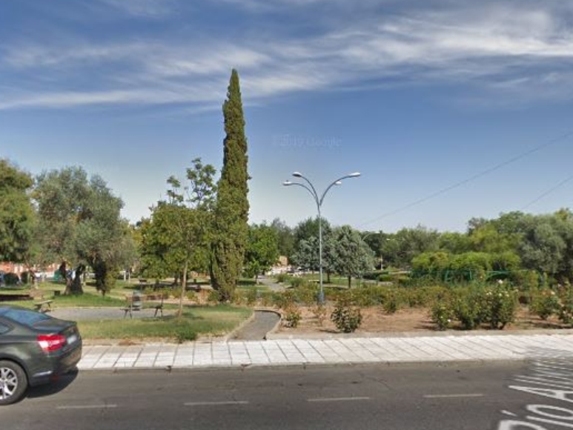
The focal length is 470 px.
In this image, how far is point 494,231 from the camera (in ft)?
216

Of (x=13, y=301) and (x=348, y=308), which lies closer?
(x=348, y=308)

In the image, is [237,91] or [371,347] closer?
[371,347]

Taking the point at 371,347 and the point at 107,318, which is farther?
the point at 107,318

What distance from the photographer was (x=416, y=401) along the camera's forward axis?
25.9 feet

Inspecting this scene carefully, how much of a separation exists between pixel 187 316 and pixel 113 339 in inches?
210

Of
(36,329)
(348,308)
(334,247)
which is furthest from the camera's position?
(334,247)

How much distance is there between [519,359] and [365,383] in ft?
15.4

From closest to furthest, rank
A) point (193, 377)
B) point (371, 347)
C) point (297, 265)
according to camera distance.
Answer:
point (193, 377)
point (371, 347)
point (297, 265)

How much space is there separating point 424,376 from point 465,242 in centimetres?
6377

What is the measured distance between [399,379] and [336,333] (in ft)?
14.9

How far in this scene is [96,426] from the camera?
5901 millimetres

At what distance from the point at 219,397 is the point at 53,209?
91.7ft

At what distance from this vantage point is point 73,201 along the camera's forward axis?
31458 mm

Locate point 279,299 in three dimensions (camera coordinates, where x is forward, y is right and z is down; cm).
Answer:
(2440, -54, 442)

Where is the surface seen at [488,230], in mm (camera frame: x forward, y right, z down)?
(67085, 25345, 2148)

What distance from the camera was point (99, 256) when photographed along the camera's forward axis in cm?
3030

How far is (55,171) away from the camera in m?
32.0

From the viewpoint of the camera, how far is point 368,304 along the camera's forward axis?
22763 millimetres

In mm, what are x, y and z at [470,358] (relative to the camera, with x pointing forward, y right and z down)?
(11564, 4042, 3294)

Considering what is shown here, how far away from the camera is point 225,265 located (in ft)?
97.3

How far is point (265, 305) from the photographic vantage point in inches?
974

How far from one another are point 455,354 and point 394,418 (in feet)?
18.4
